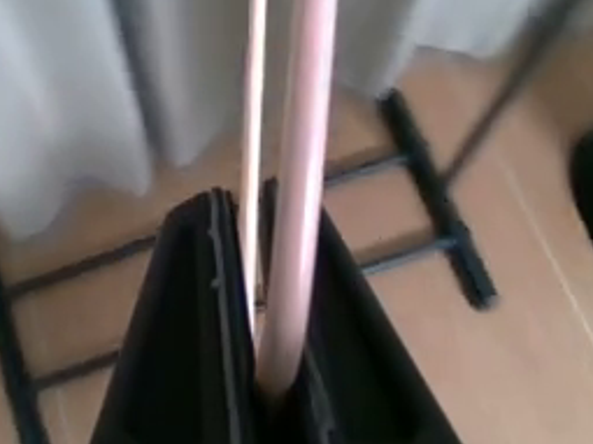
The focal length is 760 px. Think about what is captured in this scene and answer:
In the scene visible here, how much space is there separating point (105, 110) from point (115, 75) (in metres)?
0.10

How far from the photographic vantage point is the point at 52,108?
103.3 centimetres

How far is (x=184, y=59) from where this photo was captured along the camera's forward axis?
976mm

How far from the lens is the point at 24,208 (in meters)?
1.19

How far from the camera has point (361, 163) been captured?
53.62 inches

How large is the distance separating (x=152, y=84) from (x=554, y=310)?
74.6cm

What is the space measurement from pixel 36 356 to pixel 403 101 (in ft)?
2.54

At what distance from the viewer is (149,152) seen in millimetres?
1208

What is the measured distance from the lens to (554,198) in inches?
54.03

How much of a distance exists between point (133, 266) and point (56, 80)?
0.41 m

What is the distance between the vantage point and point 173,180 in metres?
1.34

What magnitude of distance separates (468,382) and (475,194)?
331mm

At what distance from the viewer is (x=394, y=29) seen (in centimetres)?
116.0

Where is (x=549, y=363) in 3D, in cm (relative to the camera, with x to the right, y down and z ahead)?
(39.4, 22.6, 125.8)

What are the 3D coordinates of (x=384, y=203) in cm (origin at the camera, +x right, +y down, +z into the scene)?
(14.5, -3.1, 134.1)

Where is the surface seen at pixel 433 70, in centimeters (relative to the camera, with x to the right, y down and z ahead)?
(24.1, -27.3, 143.6)

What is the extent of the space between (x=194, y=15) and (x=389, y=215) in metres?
0.56

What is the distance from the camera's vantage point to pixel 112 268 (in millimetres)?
1270
